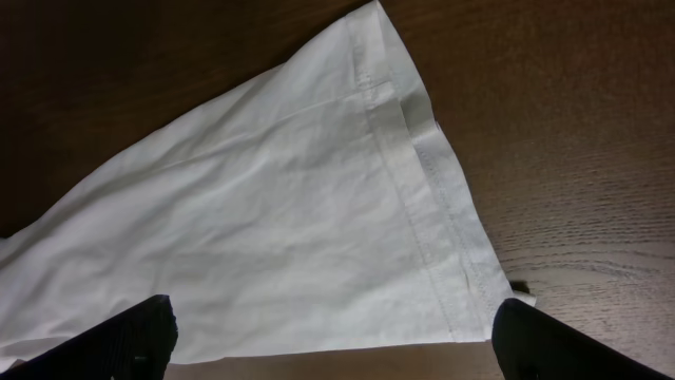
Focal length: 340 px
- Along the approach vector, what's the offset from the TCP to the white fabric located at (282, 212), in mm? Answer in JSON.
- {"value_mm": 145}
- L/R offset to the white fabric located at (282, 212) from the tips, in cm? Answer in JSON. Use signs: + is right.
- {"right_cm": -3.9}
